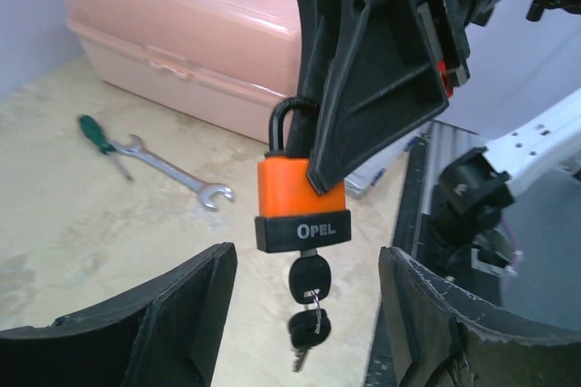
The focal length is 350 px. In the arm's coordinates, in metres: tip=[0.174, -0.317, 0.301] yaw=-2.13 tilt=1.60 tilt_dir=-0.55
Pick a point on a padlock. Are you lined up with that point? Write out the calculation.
Padlock: at (303, 197)
Going straight down, the gripper lands at: (303, 271)
Offset right in the picture ≈ -0.004 m
Offset up in the picture ≈ 0.023 m
Picture right, in the arm's axes = (cos(yaw), sin(yaw)) = (cos(-2.13), sin(-2.13)) = (-0.531, -0.848)
Picture up, in the arm's axes = (-sin(yaw), cos(yaw)) = (0.848, -0.531)
Move = offset right × picture right + offset up × picture up = -0.004 × (-0.531, -0.848) + 0.023 × (0.848, -0.531) = (0.022, -0.009) m
New position = tip + move = (0.174, -0.317) + (0.022, -0.009) = (0.196, -0.326) m
Length of the move = √(0.022² + (-0.009)²) = 0.024 m
Lined up (within 0.02 m)? 0.024 ≥ 0.02, so no
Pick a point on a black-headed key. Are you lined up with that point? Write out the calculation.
Black-headed key: at (309, 278)
Going straight down, the gripper lands at: (303, 271)
Offset right in the picture ≈ 0.003 m
Offset up in the picture ≈ -0.001 m
Picture right, in the arm's axes = (cos(yaw), sin(yaw)) = (cos(-2.13), sin(-2.13)) = (-0.531, -0.848)
Picture up, in the arm's axes = (-sin(yaw), cos(yaw)) = (0.848, -0.531)
Move = offset right × picture right + offset up × picture up = 0.003 × (-0.531, -0.848) + (-0.001) × (0.848, -0.531) = (-0.002, -0.002) m
New position = tip + move = (0.174, -0.317) + (-0.002, -0.002) = (0.172, -0.319) m
Length of the move = √((-0.002)² + (-0.002)²) = 0.003 m
Lined up (within 0.02 m)? 0.003 < 0.02, so yes
